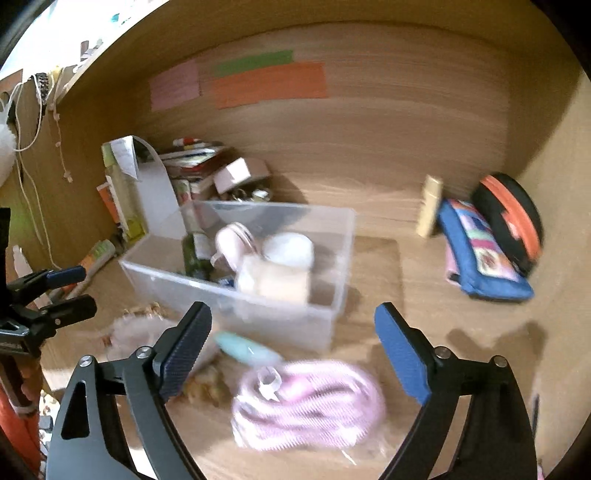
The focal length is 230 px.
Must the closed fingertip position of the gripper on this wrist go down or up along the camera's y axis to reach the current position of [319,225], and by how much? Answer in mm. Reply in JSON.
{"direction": "up", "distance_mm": 62}

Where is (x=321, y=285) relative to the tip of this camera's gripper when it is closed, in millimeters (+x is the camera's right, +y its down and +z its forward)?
(35, 13, 144)

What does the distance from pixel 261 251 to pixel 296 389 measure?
175mm

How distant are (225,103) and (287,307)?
0.37m

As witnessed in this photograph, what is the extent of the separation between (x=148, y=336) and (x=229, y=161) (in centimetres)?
33.7

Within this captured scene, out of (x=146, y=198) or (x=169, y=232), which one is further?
(x=146, y=198)

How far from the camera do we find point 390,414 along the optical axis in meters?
0.14

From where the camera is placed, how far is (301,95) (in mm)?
303

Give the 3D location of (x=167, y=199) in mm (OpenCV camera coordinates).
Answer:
(-215, -79, 343)

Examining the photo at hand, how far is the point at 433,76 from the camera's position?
21.7 centimetres

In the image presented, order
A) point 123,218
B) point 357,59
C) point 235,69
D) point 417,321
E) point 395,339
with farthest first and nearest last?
point 123,218 > point 235,69 > point 357,59 > point 417,321 > point 395,339

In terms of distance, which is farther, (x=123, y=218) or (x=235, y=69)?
(x=123, y=218)

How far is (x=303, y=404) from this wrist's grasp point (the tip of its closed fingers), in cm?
8.6

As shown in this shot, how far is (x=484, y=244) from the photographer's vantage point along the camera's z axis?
200 mm

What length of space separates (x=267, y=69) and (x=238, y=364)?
0.41 metres

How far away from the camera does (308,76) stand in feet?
0.92

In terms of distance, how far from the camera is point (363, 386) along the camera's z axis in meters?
0.15

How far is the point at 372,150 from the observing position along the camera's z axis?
0.32 meters

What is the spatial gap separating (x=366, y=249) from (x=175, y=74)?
49.2 centimetres

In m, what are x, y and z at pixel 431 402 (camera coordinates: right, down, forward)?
(0.040, 0.046, 0.045)

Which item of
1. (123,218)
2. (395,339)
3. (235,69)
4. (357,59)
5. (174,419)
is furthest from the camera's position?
(123,218)

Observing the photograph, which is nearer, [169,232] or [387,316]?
[387,316]

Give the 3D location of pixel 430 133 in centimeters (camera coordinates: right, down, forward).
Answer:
(21.3, -17.3, 27.2)

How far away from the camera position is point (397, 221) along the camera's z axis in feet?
1.22

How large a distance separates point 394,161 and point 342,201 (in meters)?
0.12

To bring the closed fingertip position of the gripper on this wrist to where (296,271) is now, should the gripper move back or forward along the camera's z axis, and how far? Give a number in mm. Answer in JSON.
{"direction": "forward", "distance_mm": 83}

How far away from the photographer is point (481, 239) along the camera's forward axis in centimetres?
20.8
